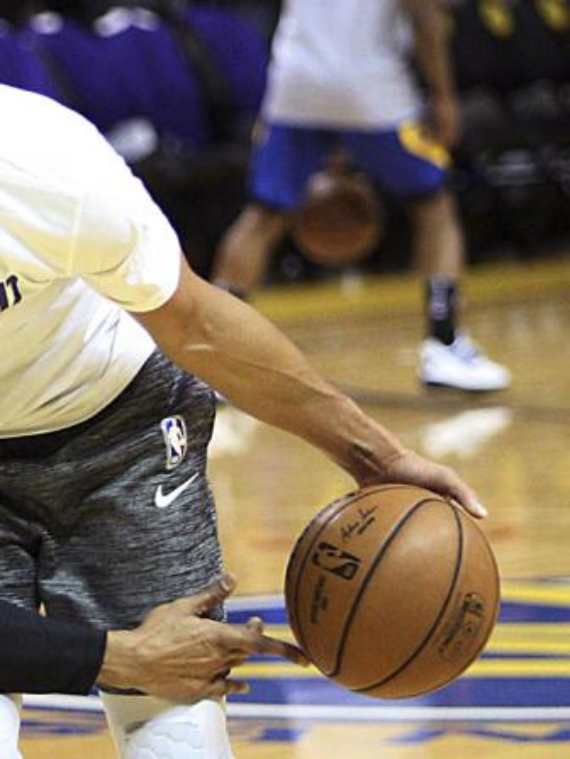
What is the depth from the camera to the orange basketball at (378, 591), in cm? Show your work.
Edge pixels: (283, 591), (501, 591)
Real span across the view ≈ 29.9 cm
Span in the image = 501 - 283 = 218 px
Focal length ≈ 4420 px
Depth = focal length * real span / span in the image = 4420 * 29.9 / 218 = 606.2 cm
